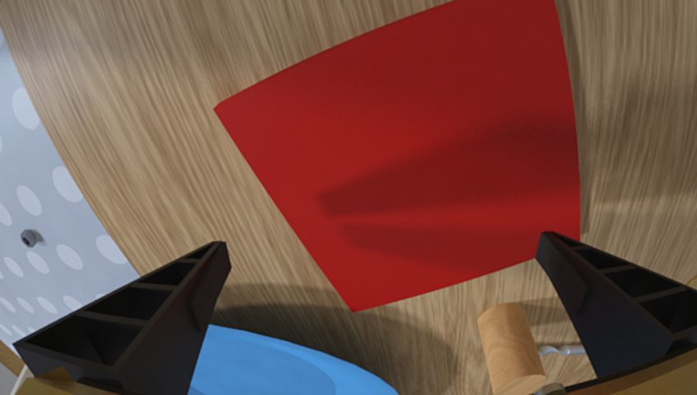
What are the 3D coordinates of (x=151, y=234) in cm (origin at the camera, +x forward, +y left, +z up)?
(14.3, 8.7, -1.6)

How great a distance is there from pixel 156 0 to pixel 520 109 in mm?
117

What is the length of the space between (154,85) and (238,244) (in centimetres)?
7.2

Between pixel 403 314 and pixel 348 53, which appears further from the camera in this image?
pixel 403 314

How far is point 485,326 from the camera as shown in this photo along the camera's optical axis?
0.530 feet

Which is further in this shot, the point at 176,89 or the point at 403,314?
the point at 403,314

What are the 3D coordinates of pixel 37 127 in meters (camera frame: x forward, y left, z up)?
(0.113, 0.135, 0.030)

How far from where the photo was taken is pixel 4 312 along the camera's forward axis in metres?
0.220

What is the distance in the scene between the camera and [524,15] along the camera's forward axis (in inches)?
3.30

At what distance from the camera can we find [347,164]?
11.5 centimetres

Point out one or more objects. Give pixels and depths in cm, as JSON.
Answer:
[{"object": "tile", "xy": [420, 147], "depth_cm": 11.0}, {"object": "nut", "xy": [28, 238], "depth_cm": 14.7}, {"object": "plate", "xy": [274, 369], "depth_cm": 19.9}, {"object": "cylinder", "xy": [510, 350], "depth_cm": 14.1}]

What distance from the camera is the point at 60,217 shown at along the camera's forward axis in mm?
143

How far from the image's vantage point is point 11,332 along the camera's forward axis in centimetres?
24.7

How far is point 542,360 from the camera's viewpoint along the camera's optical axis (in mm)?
202

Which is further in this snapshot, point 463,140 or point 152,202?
point 152,202

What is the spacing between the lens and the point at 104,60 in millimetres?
98

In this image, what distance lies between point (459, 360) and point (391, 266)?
0.103 metres

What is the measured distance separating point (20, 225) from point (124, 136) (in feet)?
0.393
